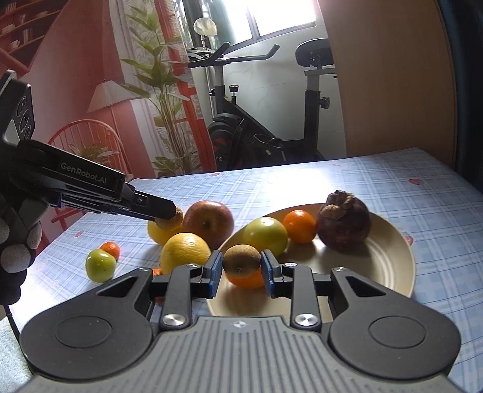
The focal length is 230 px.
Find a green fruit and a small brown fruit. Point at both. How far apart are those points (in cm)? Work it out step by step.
Green fruit: pixel (99, 262), depth ≈ 26.3 cm
Small brown fruit: pixel (240, 258), depth ≈ 13.0 cm
Gap in the image plane ≈ 20.1 cm
Depth gap = 26.3 − 13.0 = 13.3 cm
Distance = √(gap in the image plane² + depth gap²) = √(20.1² + 13.3²) = 24.1 cm
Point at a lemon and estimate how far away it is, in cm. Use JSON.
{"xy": [183, 248], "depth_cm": 22.7}
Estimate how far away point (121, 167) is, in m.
1.005
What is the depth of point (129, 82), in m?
0.931
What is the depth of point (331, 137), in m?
1.221
